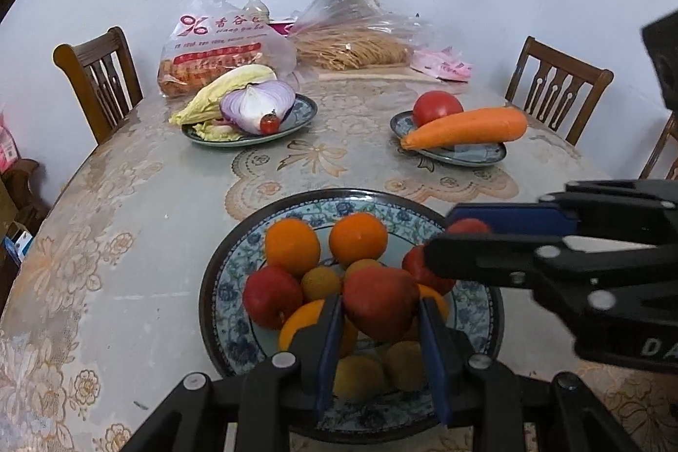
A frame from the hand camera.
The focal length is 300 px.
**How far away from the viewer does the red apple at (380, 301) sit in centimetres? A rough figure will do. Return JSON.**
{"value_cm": 11}

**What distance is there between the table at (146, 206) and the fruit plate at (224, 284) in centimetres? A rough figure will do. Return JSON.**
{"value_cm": 14}

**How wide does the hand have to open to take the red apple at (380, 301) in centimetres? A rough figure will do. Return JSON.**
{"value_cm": 3}

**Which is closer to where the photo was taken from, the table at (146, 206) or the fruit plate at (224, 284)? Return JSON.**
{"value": "fruit plate"}

